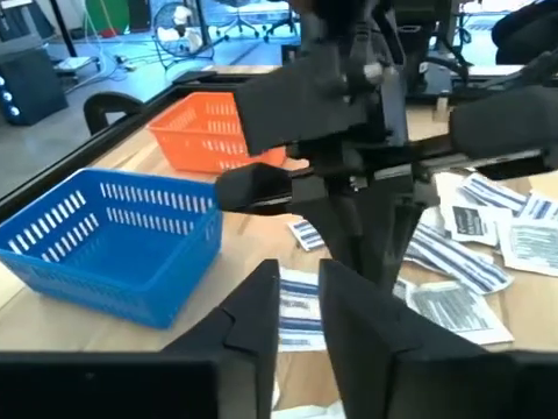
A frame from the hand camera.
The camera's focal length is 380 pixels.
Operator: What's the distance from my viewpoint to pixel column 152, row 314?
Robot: 23.9 cm
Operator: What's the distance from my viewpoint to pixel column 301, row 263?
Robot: 30.0 cm
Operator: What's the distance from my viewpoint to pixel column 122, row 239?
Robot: 33.8 cm
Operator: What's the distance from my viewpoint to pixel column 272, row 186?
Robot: 22.7 cm
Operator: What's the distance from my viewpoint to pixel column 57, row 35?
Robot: 370.3 cm
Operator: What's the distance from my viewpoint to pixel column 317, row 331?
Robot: 24.7 cm
